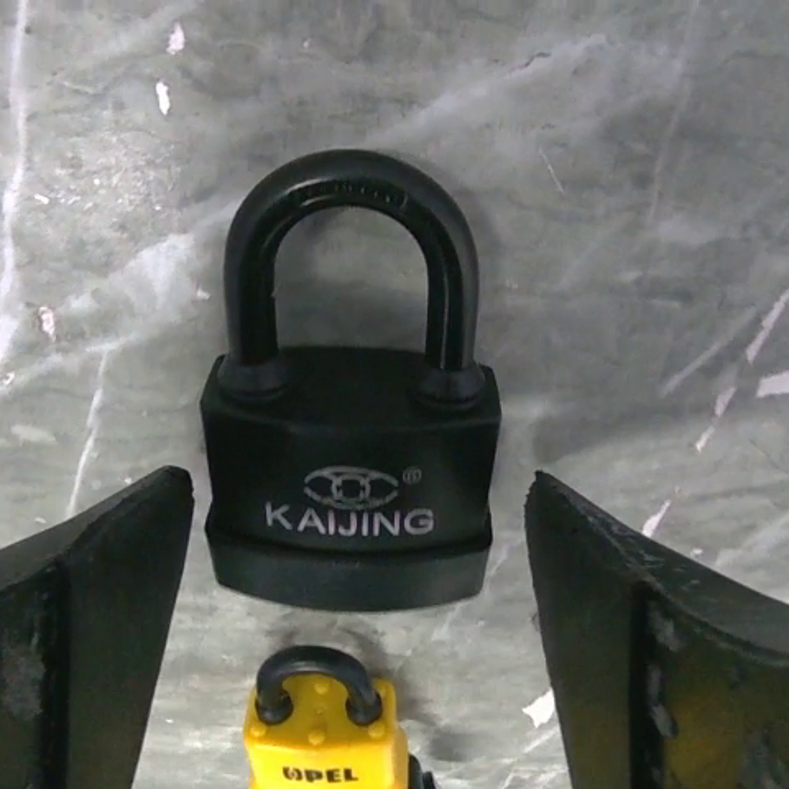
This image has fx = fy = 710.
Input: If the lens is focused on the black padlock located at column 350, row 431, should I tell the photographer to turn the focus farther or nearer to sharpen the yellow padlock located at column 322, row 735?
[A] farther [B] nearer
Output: A
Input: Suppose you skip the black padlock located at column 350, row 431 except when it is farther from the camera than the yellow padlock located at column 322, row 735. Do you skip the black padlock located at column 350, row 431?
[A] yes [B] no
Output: A
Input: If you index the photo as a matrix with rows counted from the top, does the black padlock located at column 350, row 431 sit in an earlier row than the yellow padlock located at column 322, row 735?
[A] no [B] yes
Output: B
